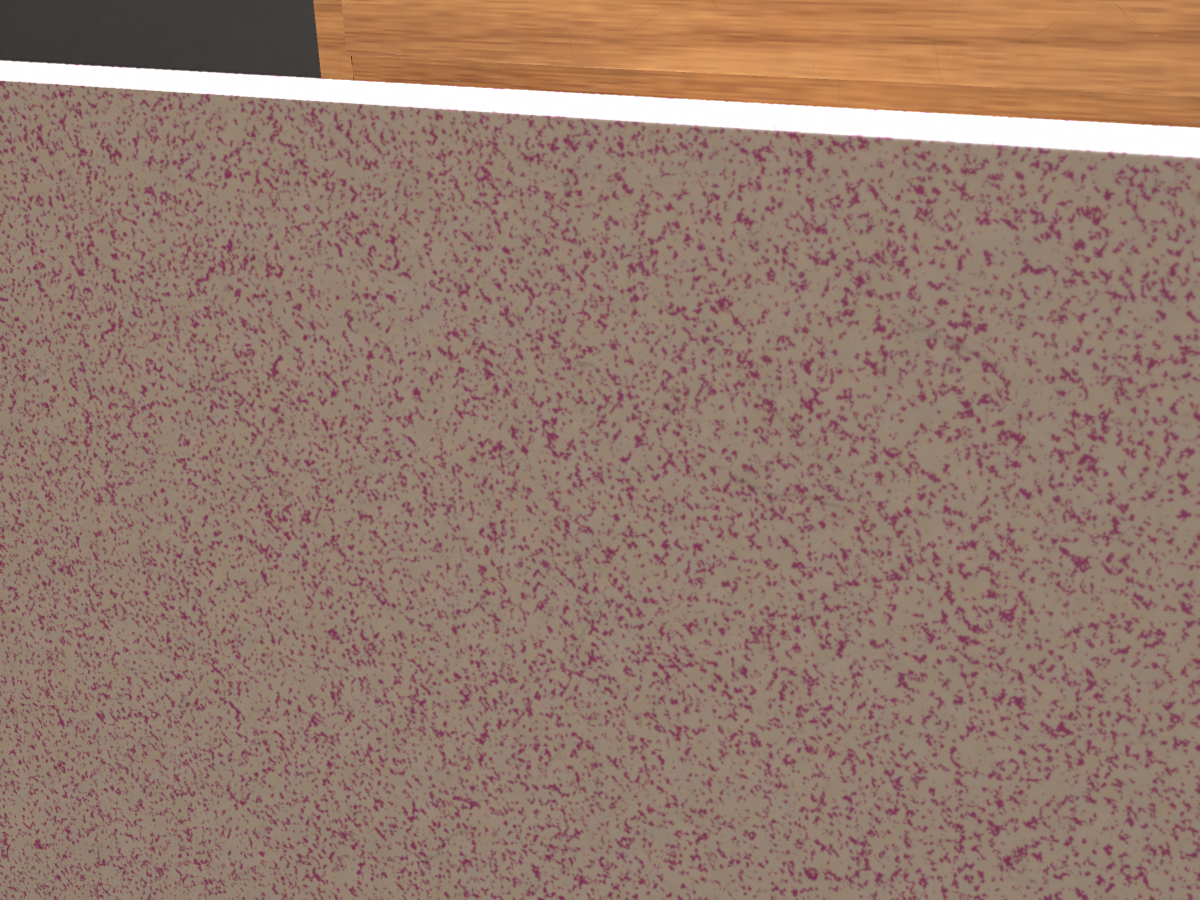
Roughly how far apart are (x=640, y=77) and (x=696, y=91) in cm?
2.5

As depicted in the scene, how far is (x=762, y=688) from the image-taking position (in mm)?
361

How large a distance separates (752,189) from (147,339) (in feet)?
0.514

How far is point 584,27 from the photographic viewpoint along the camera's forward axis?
0.737 metres

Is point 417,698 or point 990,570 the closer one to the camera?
point 990,570

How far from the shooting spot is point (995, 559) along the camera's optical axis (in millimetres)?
325

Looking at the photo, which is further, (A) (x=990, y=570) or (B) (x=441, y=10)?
(B) (x=441, y=10)

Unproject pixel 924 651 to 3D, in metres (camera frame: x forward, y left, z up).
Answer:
(0.338, -0.054, -0.033)

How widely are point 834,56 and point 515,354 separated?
0.342 metres

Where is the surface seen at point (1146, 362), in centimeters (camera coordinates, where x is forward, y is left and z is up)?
(30.0, -8.0, 1.3)

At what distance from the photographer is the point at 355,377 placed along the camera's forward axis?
0.397 metres

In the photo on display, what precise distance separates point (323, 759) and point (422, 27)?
41.3cm

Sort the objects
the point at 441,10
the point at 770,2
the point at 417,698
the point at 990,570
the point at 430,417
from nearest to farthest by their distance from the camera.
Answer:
the point at 990,570
the point at 430,417
the point at 417,698
the point at 770,2
the point at 441,10

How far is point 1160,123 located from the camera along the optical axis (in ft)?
2.076

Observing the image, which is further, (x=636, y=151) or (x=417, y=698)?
(x=417, y=698)

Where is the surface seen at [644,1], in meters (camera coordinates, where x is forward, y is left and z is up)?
(0.718, -0.016, 0.157)

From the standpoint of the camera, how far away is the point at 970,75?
65.3 cm

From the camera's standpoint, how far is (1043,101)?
654mm

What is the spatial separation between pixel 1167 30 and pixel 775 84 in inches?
5.80

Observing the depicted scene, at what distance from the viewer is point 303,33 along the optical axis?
4.181 metres

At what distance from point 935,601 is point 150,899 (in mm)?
241

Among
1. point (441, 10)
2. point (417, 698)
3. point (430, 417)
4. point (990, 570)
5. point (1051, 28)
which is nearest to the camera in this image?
point (990, 570)

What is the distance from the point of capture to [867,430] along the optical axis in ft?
1.088
